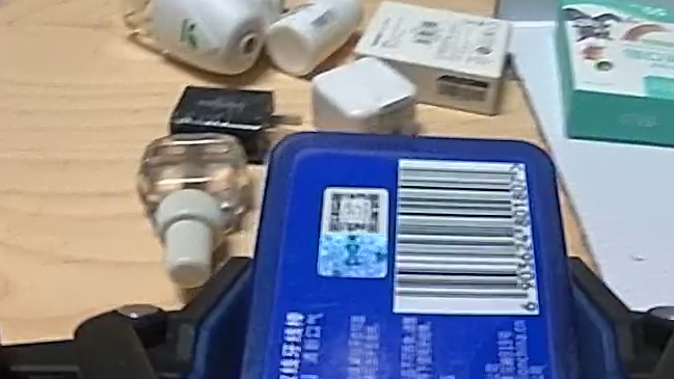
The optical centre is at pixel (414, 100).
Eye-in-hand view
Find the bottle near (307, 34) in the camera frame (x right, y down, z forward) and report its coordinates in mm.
[-56, -35, 402]
